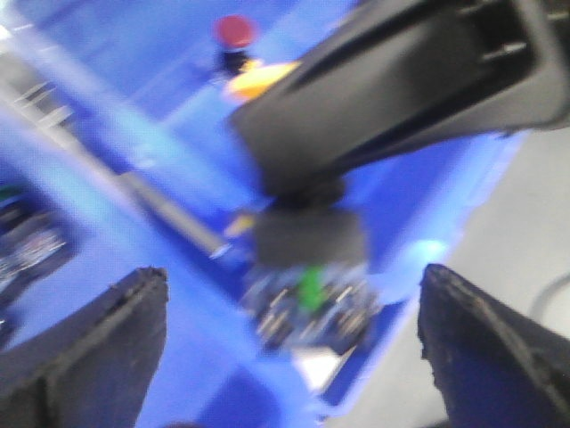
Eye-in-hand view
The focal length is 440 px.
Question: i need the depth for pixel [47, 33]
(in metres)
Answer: About 0.321 meters.

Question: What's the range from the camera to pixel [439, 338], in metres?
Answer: About 0.103 meters.

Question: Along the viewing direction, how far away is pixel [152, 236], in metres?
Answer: About 0.252 meters.

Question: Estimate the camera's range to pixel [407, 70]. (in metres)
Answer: About 0.122 meters.

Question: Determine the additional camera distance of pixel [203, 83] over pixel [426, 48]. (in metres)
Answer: About 0.356 meters.

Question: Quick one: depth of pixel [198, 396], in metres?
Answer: About 0.338 meters.

